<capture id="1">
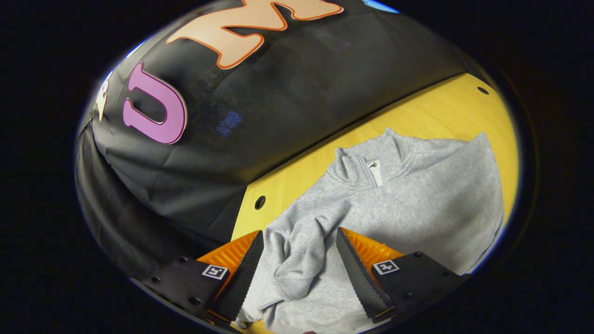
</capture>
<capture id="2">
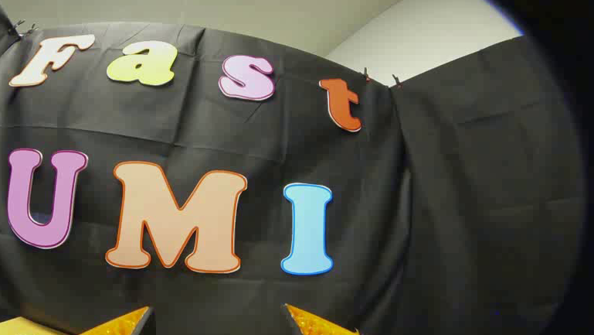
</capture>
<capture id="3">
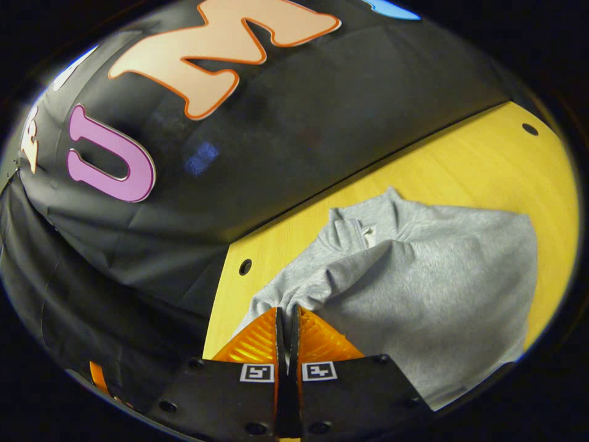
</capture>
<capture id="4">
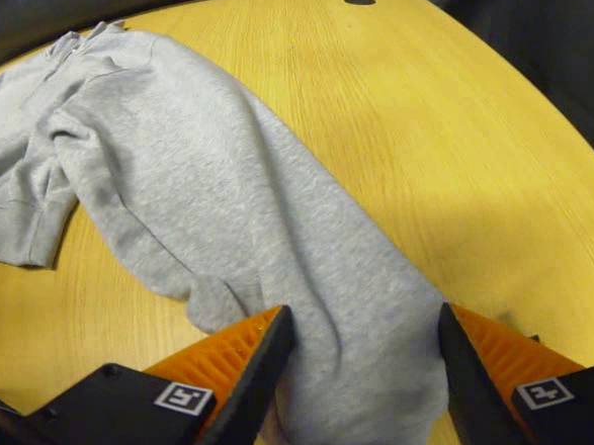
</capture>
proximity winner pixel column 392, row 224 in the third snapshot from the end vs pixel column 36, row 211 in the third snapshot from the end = Pixel column 36, row 211 in the third snapshot from the end.
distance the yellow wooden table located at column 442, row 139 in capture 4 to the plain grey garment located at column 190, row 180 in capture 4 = 20cm.
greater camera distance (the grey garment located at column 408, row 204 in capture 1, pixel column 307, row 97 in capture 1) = Pixel column 307, row 97 in capture 1.
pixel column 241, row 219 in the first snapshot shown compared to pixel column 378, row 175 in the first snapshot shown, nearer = Pixel column 378, row 175 in the first snapshot shown.
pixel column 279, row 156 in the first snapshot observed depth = 46cm.
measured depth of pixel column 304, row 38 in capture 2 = 263cm.
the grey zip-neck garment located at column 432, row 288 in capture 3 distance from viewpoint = 17cm.
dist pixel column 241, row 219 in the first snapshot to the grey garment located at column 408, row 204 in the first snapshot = 48cm.
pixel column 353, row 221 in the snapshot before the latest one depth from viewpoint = 36cm.
